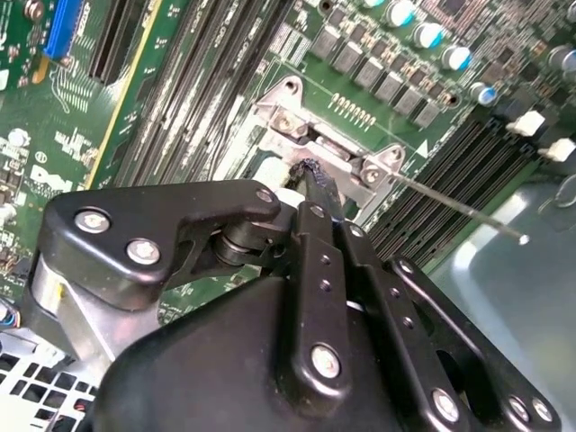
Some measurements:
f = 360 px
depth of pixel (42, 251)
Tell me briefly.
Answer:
Maybe 3 inches.
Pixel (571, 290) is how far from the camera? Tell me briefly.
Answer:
Depth: 5 inches.
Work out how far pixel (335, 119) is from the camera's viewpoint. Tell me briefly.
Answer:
About 6 inches from the camera.
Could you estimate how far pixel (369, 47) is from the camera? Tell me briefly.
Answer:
Its depth is about 6 inches.
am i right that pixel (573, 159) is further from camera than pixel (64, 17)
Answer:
yes
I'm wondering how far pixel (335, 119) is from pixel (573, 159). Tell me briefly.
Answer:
Just about 4 inches.
